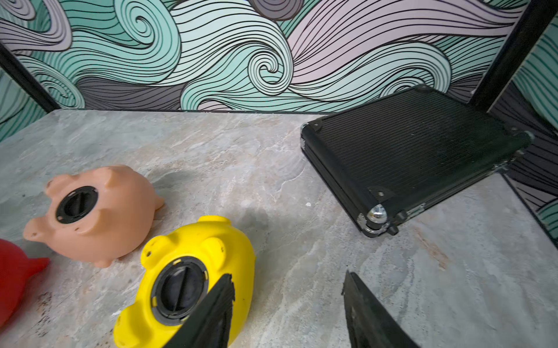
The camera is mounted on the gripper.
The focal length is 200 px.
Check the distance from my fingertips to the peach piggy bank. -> 9.0 inches
